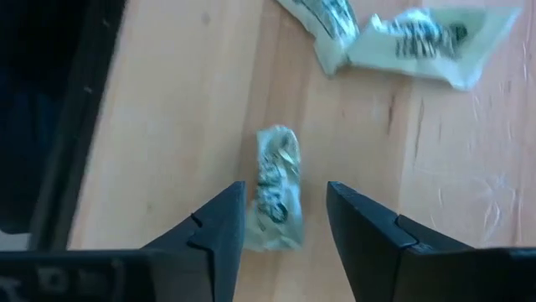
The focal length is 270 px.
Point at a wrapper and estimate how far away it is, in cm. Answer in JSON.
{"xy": [274, 221], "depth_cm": 10.5}
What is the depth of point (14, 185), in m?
0.131
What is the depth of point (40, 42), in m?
0.141
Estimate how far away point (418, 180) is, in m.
0.111
